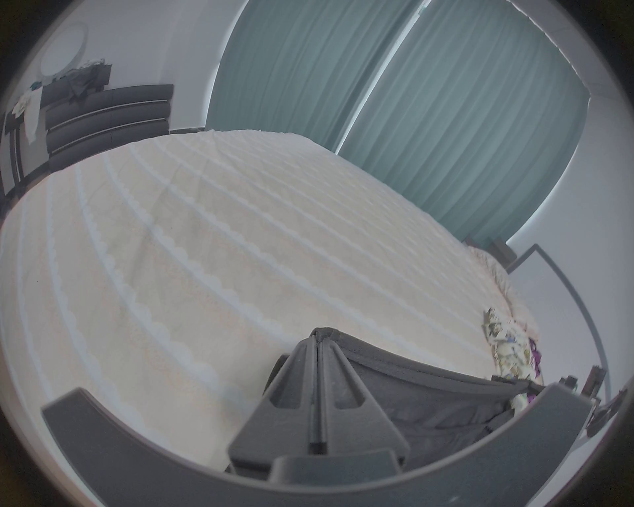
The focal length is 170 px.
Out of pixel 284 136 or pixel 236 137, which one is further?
pixel 284 136

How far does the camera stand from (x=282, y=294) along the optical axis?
0.684 ft

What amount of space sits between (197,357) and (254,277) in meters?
0.11

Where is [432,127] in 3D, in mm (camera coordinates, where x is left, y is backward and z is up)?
(-858, -933, 928)

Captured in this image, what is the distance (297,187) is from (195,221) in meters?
0.27

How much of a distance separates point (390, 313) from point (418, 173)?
4.423 ft

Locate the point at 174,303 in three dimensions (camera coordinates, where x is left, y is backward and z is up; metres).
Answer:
(0.145, -0.142, -0.051)

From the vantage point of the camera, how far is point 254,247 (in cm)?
24.0

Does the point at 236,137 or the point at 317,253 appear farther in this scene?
the point at 236,137

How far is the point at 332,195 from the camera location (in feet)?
1.59

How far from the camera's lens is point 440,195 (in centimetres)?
118.6

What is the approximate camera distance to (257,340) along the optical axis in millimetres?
159

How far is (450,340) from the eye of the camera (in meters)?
0.28

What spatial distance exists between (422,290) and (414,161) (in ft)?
4.02

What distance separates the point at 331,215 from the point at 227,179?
9.83 inches

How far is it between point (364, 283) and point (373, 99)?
55.87 inches

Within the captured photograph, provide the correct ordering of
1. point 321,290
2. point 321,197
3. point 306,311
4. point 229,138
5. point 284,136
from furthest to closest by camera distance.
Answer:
point 284,136
point 229,138
point 321,197
point 321,290
point 306,311

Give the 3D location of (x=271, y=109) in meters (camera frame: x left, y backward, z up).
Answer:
(0.398, -1.230, 1.292)

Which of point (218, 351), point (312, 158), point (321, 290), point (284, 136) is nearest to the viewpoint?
point (218, 351)

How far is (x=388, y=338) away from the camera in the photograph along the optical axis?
22.6cm

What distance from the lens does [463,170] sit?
3.292 feet

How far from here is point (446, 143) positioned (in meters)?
0.95

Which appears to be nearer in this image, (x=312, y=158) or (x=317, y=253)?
(x=317, y=253)
